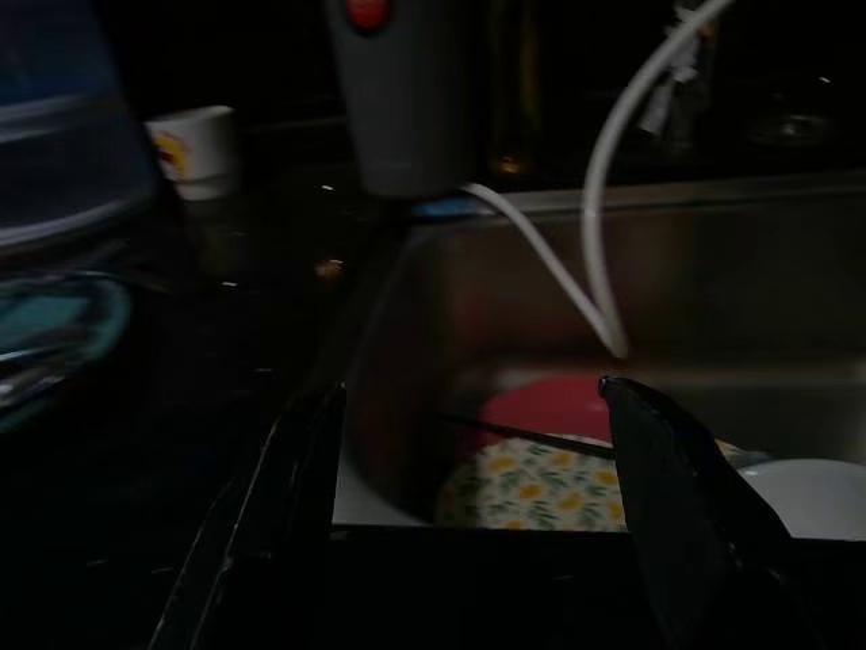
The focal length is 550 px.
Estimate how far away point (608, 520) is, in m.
0.40
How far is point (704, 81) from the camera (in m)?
0.47
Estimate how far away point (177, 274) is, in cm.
39.8
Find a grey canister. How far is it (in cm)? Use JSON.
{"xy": [401, 50], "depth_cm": 43.0}
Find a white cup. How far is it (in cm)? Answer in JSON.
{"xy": [194, 141], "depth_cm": 54.2}
